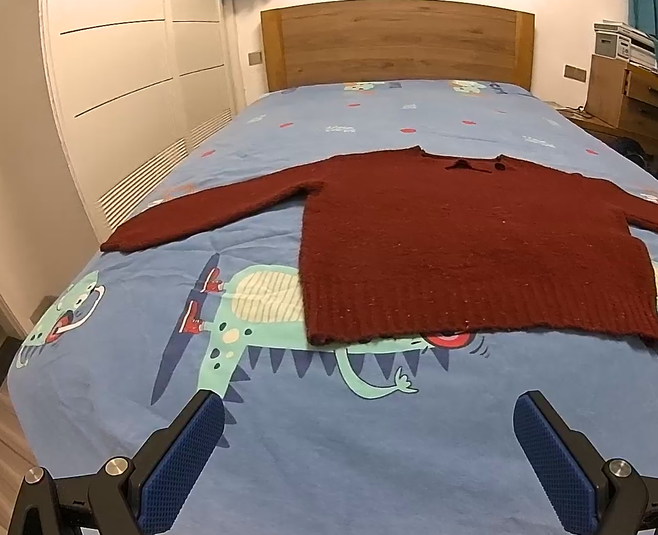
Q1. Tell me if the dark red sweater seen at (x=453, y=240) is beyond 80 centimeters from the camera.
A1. No.

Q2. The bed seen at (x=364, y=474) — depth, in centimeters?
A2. Around 21.6 centimeters.

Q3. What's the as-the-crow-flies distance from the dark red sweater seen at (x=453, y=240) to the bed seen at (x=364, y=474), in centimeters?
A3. Around 27.7 centimeters.

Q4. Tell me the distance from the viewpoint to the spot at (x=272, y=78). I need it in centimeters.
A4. Around 173.1 centimeters.

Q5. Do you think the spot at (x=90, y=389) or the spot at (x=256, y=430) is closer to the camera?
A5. The spot at (x=256, y=430).

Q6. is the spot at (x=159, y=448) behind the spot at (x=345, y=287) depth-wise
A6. No.

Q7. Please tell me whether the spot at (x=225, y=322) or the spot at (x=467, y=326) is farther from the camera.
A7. The spot at (x=225, y=322).

